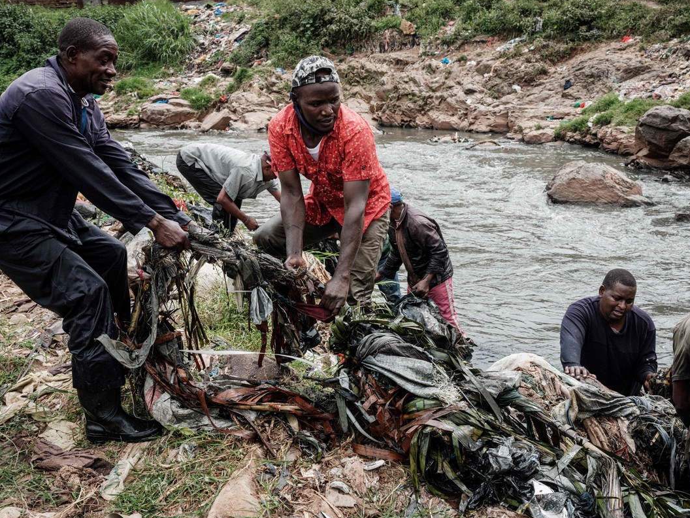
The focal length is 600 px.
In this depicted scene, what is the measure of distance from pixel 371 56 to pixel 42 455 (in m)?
21.1

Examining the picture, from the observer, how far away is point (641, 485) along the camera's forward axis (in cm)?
248

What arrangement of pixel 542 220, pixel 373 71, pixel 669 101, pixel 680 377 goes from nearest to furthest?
pixel 680 377
pixel 542 220
pixel 669 101
pixel 373 71

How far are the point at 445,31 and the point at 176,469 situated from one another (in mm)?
21441

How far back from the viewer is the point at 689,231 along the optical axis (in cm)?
878

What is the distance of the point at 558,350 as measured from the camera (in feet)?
17.8

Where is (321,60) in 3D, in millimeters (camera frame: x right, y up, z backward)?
(-113, 941, -2856)

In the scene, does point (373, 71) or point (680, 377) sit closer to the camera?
point (680, 377)

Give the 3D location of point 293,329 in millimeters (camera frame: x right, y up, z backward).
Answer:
(-249, -342, -2935)

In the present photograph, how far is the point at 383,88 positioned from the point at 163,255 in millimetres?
17941

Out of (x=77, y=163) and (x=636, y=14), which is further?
(x=636, y=14)

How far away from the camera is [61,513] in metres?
2.31

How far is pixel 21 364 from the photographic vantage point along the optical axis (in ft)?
10.9

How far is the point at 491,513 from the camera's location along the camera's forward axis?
2261 millimetres

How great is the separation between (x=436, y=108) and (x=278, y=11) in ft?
32.2

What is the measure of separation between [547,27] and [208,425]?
1960 cm

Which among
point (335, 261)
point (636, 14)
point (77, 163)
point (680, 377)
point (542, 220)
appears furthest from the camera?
point (636, 14)

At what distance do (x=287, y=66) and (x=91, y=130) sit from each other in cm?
2095

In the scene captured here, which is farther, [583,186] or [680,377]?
[583,186]

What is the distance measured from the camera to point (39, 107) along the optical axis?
2.37m

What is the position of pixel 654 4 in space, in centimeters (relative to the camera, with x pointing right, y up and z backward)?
(945, 775, -1814)

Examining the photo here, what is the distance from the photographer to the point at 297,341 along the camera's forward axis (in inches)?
116

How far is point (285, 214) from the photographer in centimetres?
332
